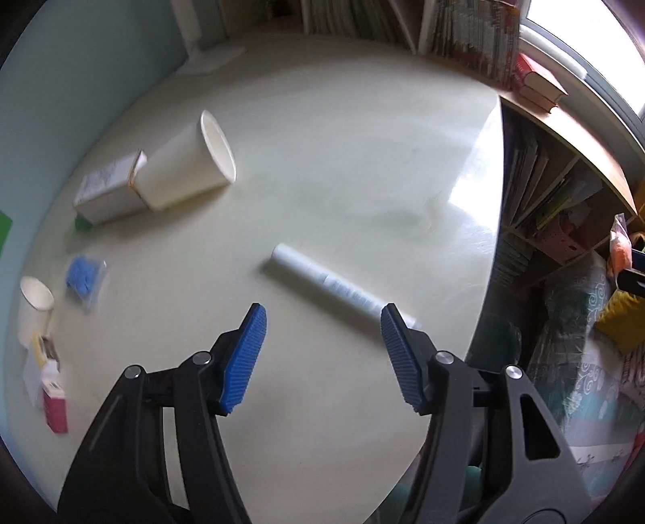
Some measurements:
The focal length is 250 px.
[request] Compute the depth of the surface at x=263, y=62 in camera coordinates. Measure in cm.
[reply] Approximately 35.0 cm.
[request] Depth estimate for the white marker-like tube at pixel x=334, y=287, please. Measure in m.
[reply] Approximately 0.184 m.
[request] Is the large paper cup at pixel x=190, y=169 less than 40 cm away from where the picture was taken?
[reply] Yep.
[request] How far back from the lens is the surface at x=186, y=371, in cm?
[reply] Approximately 6.6 cm.
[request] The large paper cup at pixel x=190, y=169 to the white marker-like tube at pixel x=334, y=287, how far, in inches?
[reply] Approximately 6.5 in.
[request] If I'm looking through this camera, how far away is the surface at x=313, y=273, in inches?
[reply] Approximately 7.5 in.
